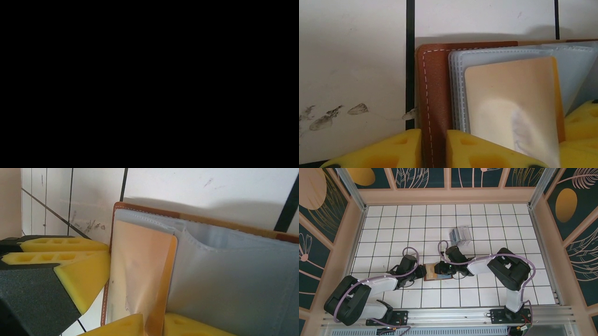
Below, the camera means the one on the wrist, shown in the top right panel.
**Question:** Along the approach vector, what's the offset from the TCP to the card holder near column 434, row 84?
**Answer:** 11 millimetres.

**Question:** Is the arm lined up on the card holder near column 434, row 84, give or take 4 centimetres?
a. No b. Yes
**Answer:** b.

